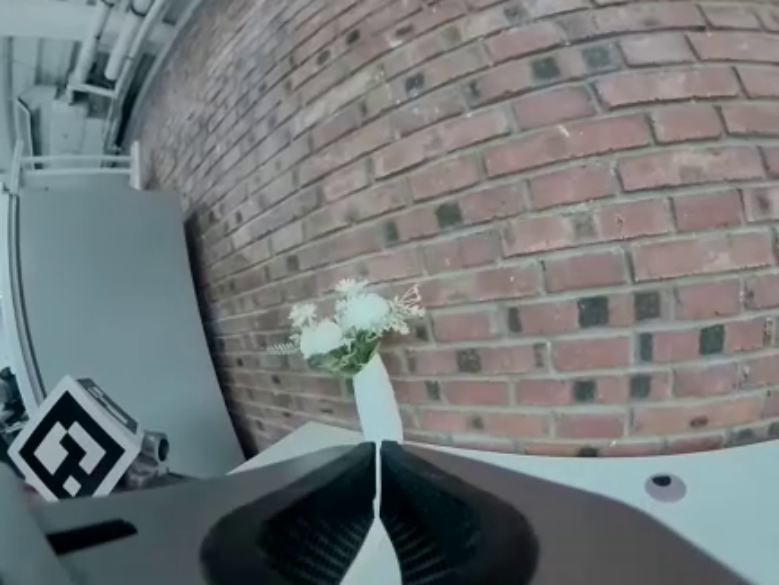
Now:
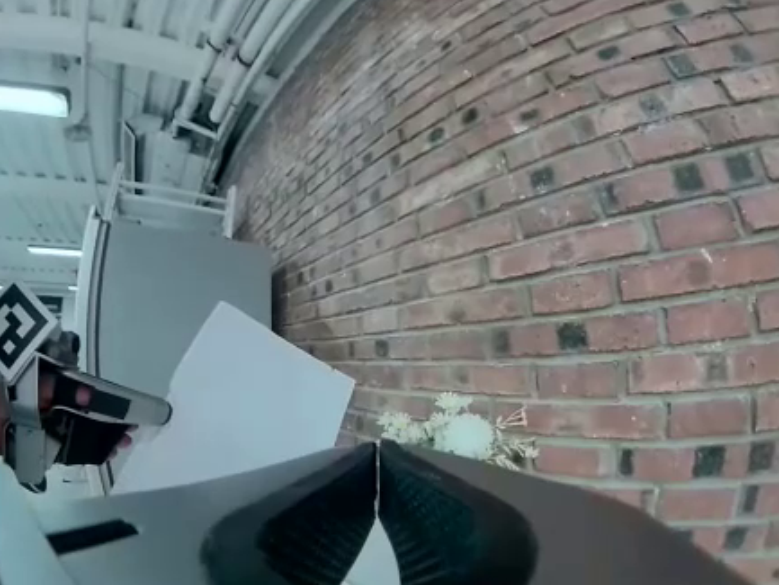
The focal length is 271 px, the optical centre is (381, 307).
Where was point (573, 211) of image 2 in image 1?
[441, 108]
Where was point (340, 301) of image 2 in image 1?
[251, 229]
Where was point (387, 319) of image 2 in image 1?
[294, 235]
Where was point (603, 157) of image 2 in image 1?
[467, 59]
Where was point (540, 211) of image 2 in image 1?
[414, 111]
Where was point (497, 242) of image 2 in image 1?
[379, 144]
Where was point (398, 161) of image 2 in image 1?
[290, 86]
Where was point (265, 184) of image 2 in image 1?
[167, 133]
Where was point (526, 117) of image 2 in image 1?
[401, 33]
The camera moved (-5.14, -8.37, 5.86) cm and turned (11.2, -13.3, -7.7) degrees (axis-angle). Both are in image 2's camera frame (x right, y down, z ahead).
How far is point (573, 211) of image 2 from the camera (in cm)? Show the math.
Match in image 1: (441, 108)
Lens distortion: too large to triangulate
Depth by eye ≈ 32.4 cm
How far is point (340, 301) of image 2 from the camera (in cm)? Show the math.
Match in image 1: (251, 229)
Lens distortion: too large to triangulate
Depth by eye ≈ 68.5 cm
